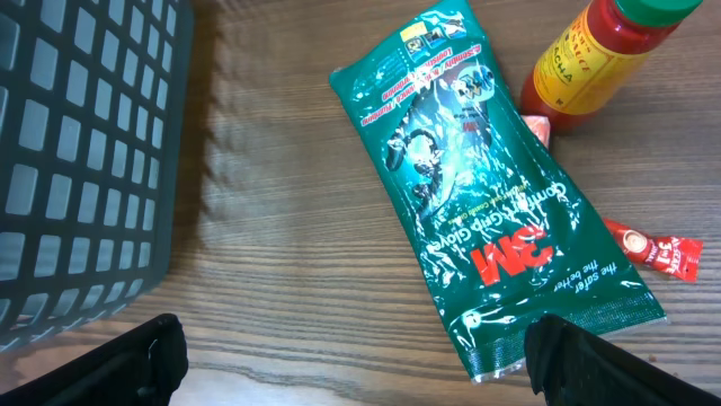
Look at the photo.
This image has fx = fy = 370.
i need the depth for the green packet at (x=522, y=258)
Looks like 0.271 metres.
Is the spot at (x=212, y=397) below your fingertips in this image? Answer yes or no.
Yes.
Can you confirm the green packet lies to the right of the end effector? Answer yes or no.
Yes
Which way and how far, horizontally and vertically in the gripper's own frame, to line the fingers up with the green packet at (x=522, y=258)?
You'd move 0.120 metres to the right and 0.084 metres down.
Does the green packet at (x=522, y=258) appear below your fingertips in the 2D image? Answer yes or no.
No.
